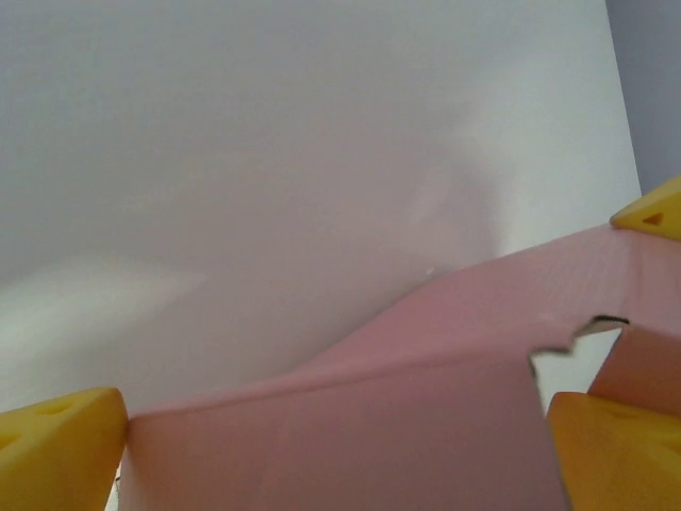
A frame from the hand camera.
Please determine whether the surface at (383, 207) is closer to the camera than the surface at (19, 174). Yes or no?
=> No
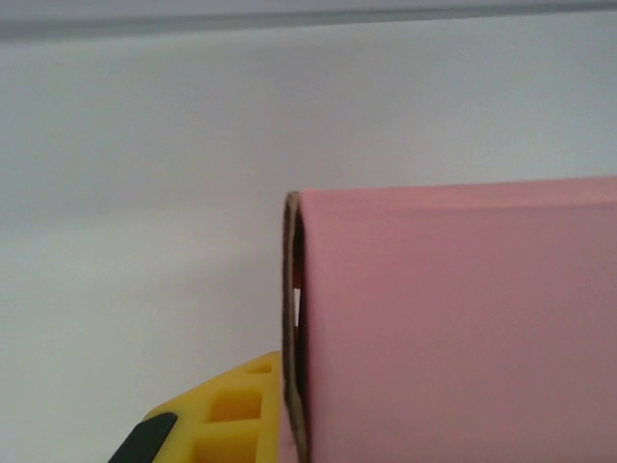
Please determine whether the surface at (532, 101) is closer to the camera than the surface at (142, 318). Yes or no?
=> No
